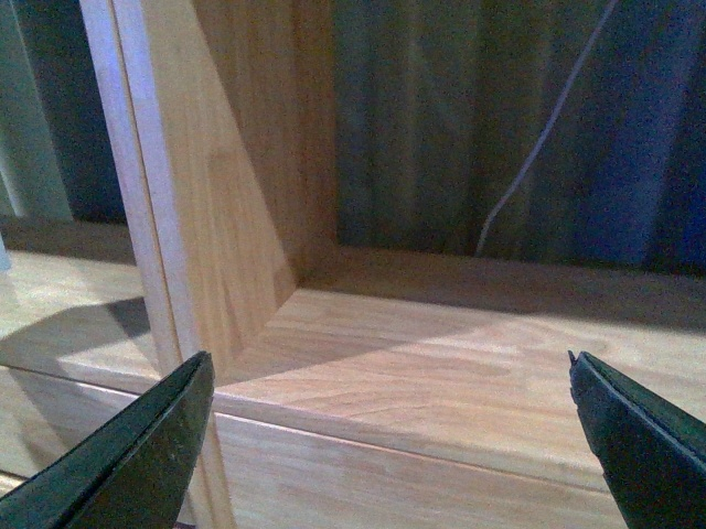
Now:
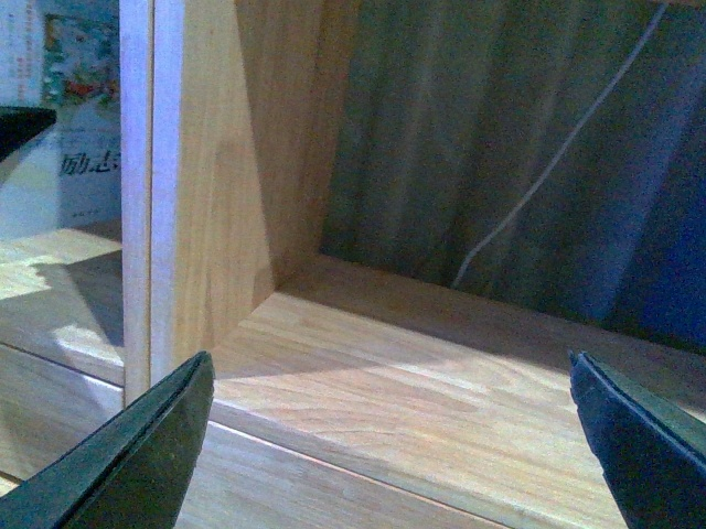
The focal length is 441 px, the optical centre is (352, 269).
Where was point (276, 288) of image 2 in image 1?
[298, 284]
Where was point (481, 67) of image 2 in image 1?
[468, 26]
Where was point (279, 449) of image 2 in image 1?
[317, 436]
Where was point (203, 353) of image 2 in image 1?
on the gripper
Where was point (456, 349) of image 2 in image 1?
[484, 316]
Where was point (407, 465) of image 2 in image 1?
[442, 435]
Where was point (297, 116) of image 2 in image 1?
[286, 113]
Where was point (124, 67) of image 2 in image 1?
[104, 99]
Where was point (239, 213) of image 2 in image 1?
[244, 217]
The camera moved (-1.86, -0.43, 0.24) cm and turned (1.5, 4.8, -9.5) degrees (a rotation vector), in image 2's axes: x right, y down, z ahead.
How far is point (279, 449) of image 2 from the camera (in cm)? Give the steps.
Match in image 1: (317, 436)
Lens distortion: small
With the camera's turn undone = (317, 436) rotated by (-1.5, -4.8, 9.5) degrees = (250, 440)
Disparity in x = 250 - 279 = -29 px
Pixels from centre = 250 - 352 = -102 px
Depth = (focal length * move right - pixels from centre * move ahead) / disparity = (441 * (-1.86) - (-102) * 0.24) / (-29) = (-820.26 - (-24.48)) / (-29) = -795.78 / (-29) = 27.4 cm
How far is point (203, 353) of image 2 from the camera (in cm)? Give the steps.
Match in image 1: it moves with the camera, so can't triangulate
Depth by eye ~ 9.7 cm
